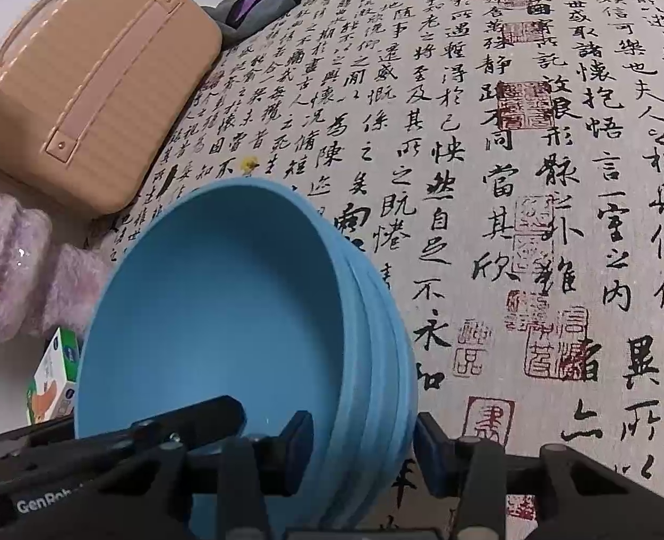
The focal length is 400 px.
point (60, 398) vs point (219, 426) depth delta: 13.0 cm
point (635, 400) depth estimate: 13.6 cm
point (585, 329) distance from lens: 16.2 cm
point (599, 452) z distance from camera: 13.5 cm
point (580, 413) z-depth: 14.8 cm
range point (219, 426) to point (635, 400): 18.9 cm
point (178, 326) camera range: 17.9 cm
